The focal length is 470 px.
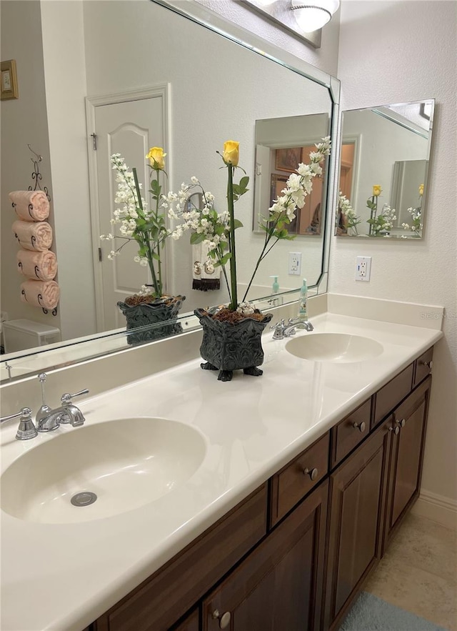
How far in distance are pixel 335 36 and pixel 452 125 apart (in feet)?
2.30

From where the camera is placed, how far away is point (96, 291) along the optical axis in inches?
52.7

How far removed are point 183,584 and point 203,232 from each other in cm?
101

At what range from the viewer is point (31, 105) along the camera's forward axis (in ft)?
3.60

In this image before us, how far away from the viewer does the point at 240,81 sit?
5.93 ft

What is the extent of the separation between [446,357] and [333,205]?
0.90 m

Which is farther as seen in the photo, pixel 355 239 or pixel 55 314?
pixel 355 239

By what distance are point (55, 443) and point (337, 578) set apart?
97 cm

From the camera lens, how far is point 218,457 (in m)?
0.98

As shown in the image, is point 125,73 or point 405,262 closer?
point 125,73

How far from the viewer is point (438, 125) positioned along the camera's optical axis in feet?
6.53

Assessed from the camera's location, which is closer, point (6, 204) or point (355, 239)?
point (6, 204)

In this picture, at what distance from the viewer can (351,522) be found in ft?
4.90

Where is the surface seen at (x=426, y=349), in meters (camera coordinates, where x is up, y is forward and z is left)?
(-0.14, 1.96, -0.82)

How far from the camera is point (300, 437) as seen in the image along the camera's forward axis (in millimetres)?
1079

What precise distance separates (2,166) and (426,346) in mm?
1625

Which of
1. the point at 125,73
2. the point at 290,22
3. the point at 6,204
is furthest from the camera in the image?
the point at 290,22

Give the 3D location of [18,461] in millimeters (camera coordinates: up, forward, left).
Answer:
(-296, 962, 427)

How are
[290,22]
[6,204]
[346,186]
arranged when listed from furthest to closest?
[346,186]
[290,22]
[6,204]

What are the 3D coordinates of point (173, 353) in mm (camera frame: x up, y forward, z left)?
(-125, 1570, 181)

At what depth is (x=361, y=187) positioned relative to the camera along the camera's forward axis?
7.34 feet

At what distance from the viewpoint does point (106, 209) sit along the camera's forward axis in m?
1.33

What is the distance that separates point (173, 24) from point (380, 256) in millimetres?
1323
